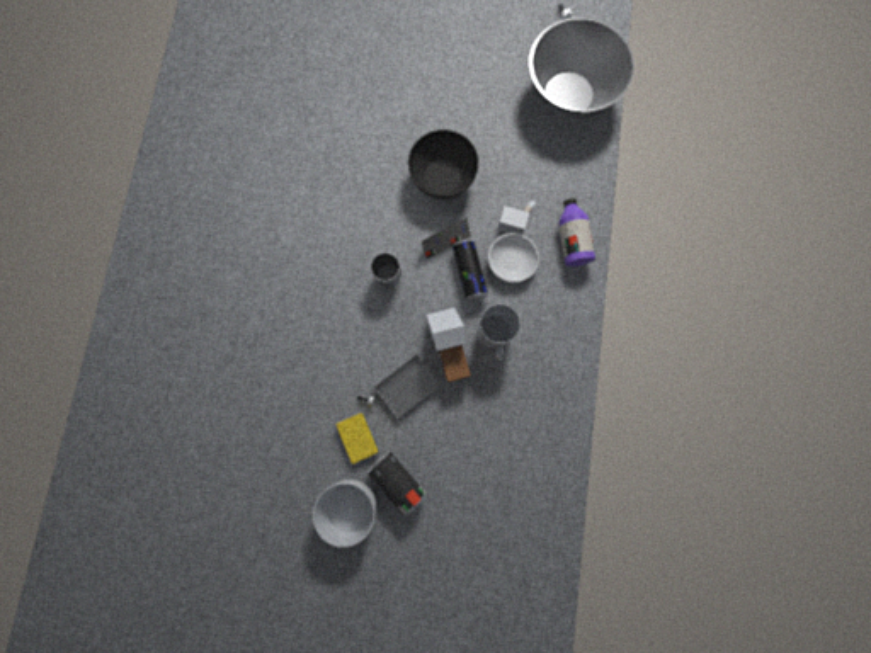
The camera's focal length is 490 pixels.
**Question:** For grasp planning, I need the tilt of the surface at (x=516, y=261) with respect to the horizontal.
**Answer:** 2°

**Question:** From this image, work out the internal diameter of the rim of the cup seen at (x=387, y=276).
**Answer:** 2.4 in

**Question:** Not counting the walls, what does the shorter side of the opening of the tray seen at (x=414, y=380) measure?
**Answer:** 3.3 in

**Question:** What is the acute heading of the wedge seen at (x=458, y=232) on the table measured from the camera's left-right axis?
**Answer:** 28°

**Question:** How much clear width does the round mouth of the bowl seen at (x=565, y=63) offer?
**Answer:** 8.9 in

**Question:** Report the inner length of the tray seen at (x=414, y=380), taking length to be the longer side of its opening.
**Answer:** 4.6 in

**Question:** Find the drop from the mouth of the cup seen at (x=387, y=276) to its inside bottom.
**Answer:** 3.0 in

